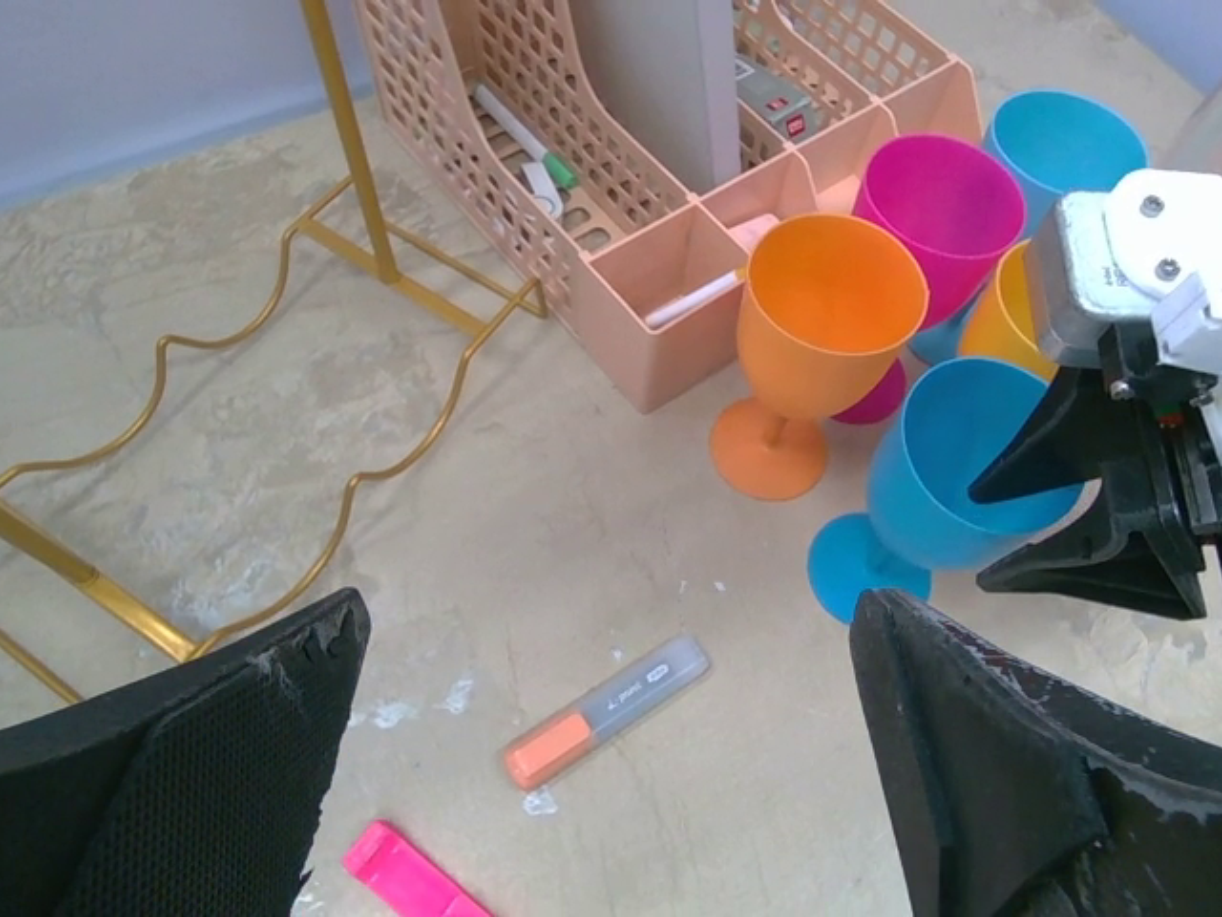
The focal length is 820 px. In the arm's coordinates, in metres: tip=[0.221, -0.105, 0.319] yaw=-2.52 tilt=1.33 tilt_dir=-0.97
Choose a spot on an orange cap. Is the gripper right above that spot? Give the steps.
Orange cap: pixel (558, 744)
Where the gripper would land: (607, 801)
Error right in the image: about -0.026 m
Error up in the image: about 0.024 m
Image right, in the arm's axes = (cos(yaw), sin(yaw)) = (cos(-2.52), sin(-2.52)) = (-0.813, -0.582)
Image up, in the arm's axes = (-sin(yaw), cos(yaw)) = (0.582, -0.813)
Move = error right * image right + error up * image up = -0.026 * (-0.813, -0.582) + 0.024 * (0.582, -0.813) = (0.035, -0.004) m
Goal = tip + move = (0.221, -0.105) + (0.035, -0.004) = (0.256, -0.109) m
Length of the move = sqrt(0.035^2 + (-0.004)^2) = 0.035 m
Lined up (within 0.02 m)? 0.035 >= 0.02, so no
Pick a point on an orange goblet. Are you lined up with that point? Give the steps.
Orange goblet: pixel (833, 304)
Where the gripper would land: (607, 801)
Error right in the image: about 0.111 m
Error up in the image: about 0.233 m
Image right, in the arm's axes = (cos(yaw), sin(yaw)) = (cos(-2.52), sin(-2.52)) = (-0.813, -0.582)
Image up, in the arm's axes = (-sin(yaw), cos(yaw)) = (0.582, -0.813)
Move = error right * image right + error up * image up = 0.111 * (-0.813, -0.582) + 0.233 * (0.582, -0.813) = (0.045, -0.254) m
Goal = tip + move = (0.221, -0.105) + (0.045, -0.254) = (0.266, -0.359) m
Length of the move = sqrt(0.045^2 + (-0.254)^2) = 0.258 m
Lined up (within 0.02 m)? 0.258 >= 0.02, so no
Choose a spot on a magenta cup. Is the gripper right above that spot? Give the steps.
Magenta cup: pixel (940, 195)
Where the gripper would land: (607, 801)
Error right in the image: about 0.169 m
Error up in the image: about 0.291 m
Image right, in the arm's axes = (cos(yaw), sin(yaw)) = (cos(-2.52), sin(-2.52)) = (-0.813, -0.582)
Image up, in the arm's axes = (-sin(yaw), cos(yaw)) = (0.582, -0.813)
Move = error right * image right + error up * image up = 0.169 * (-0.813, -0.582) + 0.291 * (0.582, -0.813) = (0.032, -0.335) m
Goal = tip + move = (0.221, -0.105) + (0.032, -0.335) = (0.253, -0.440) m
Length of the move = sqrt(0.032^2 + (-0.335)^2) = 0.337 m
Lined up (within 0.02 m)? 0.337 >= 0.02, so no
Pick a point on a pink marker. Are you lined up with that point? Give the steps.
Pink marker: pixel (384, 860)
Where the gripper would land: (607, 801)
Error right in the image: about -0.105 m
Error up in the image: about -0.030 m
Image right, in the arm's axes = (cos(yaw), sin(yaw)) = (cos(-2.52), sin(-2.52)) = (-0.813, -0.582)
Image up, in the arm's axes = (-sin(yaw), cos(yaw)) = (0.582, -0.813)
Move = error right * image right + error up * image up = -0.105 * (-0.813, -0.582) + (-0.030) * (0.582, -0.813) = (0.068, 0.085) m
Goal = tip + move = (0.221, -0.105) + (0.068, 0.085) = (0.289, -0.020) m
Length of the move = sqrt(0.068^2 + 0.085^2) = 0.109 m
Lined up (within 0.02 m)? 0.109 >= 0.02, so no
